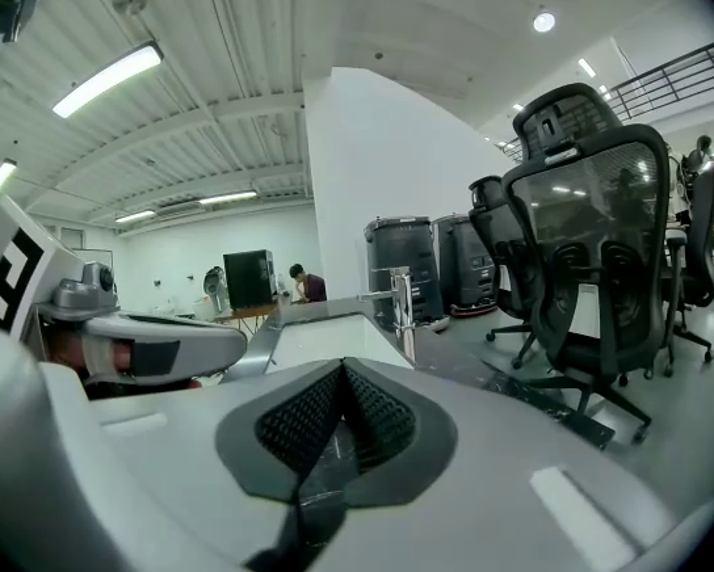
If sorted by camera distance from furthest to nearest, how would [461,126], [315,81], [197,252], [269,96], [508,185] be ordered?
[197,252], [461,126], [269,96], [315,81], [508,185]

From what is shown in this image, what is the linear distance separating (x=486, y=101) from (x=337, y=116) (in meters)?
5.536

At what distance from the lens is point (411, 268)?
5.289 feet

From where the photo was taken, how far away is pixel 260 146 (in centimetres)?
232.7

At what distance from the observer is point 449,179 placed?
2325mm

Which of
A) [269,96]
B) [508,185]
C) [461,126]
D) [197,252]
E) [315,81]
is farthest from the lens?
[197,252]

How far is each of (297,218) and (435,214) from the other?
3176 millimetres

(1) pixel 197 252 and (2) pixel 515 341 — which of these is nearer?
(2) pixel 515 341

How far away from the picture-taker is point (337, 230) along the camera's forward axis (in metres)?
1.412

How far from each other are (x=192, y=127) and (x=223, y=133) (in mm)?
407

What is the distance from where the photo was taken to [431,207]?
2218mm

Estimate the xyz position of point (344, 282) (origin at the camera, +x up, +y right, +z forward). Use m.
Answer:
(0.023, -0.092, 1.460)

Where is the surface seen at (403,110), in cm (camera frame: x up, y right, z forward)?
(246.7, 70.2, 216.1)

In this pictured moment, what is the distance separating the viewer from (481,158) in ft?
8.400

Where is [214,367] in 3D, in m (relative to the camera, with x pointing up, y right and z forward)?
(-0.057, -0.093, 0.111)

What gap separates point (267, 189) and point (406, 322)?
427.0 cm

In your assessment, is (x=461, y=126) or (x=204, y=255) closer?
(x=461, y=126)

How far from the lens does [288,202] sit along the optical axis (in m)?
4.109

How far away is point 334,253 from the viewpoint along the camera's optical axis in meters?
1.429

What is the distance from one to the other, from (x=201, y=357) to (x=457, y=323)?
2047 millimetres

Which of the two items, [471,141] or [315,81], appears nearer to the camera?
[315,81]

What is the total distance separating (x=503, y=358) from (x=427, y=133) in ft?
9.436

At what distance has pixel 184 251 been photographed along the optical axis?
3767 millimetres
